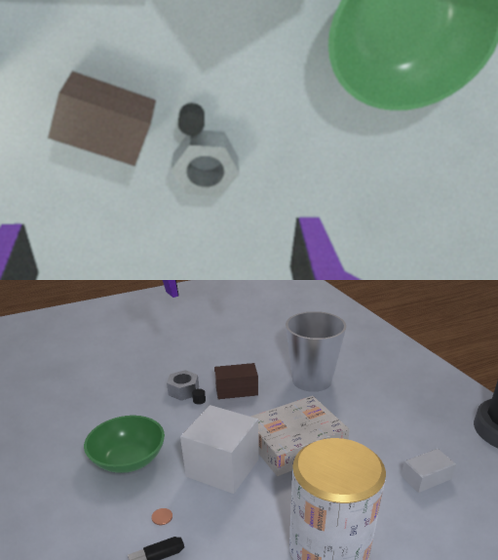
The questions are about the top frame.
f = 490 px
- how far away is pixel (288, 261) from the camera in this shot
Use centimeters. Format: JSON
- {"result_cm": 39.0}
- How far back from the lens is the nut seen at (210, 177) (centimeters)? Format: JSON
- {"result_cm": 33.3}
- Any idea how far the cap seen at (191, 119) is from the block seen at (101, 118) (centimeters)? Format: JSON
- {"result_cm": 5.5}
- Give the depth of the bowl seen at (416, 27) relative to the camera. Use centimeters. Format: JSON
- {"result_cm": 29.4}
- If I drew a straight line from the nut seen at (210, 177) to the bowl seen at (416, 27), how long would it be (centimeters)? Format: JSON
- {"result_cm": 15.4}
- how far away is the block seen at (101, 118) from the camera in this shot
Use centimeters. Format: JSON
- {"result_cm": 28.0}
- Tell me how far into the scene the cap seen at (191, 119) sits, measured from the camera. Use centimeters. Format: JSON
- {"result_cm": 30.4}
